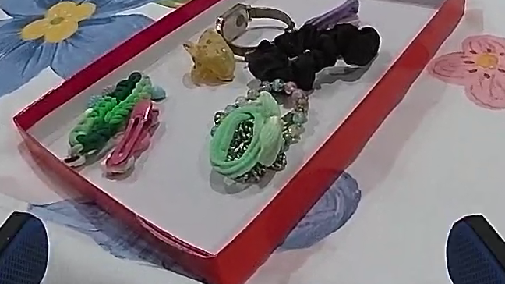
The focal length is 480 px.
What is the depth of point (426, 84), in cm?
28.8
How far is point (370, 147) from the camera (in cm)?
25.3
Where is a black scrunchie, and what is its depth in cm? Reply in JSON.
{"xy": [305, 51], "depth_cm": 33.4}
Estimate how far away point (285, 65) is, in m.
0.323
